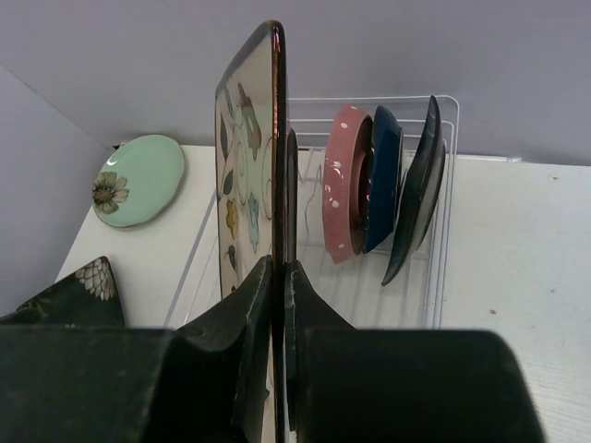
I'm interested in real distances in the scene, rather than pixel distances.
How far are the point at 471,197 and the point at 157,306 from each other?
0.499 meters

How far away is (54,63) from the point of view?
559mm

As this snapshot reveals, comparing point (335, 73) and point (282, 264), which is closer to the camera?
point (282, 264)

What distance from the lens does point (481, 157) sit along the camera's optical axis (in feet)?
1.737

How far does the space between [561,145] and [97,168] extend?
829 millimetres

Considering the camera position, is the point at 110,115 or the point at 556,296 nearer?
the point at 556,296

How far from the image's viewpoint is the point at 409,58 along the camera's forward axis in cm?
41.8

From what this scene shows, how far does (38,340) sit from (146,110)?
687mm

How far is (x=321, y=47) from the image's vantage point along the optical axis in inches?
17.08

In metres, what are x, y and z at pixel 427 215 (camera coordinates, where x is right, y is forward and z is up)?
(0.134, 0.369, 0.012)

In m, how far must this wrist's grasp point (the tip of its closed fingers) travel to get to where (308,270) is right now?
0.380

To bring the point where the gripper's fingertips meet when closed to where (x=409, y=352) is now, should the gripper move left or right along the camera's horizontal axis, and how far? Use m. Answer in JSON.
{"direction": "right", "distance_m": 0.017}

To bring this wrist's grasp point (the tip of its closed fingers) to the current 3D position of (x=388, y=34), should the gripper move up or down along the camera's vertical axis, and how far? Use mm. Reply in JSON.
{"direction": "up", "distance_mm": 229}

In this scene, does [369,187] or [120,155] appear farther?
[120,155]

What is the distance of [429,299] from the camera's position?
1.524ft

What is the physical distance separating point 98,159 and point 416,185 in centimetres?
69.6

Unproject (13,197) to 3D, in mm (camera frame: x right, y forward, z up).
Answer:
(-487, 616, 50)

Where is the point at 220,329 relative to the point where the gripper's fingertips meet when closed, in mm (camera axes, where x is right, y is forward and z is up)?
(-10, -73, -5)

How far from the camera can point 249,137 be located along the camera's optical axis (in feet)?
0.560

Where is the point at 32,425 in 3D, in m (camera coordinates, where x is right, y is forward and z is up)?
(-0.021, 0.029, -0.016)

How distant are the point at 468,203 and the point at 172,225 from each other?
47.3 centimetres

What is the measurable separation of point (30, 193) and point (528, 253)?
2.623 feet

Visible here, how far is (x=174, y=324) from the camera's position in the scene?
0.551 meters

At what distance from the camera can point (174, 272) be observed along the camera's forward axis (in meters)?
0.587

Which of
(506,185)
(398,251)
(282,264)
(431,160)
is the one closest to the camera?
(282,264)

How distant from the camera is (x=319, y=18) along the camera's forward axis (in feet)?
1.307

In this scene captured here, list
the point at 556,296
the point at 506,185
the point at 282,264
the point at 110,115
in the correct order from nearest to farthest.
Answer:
the point at 282,264
the point at 556,296
the point at 506,185
the point at 110,115
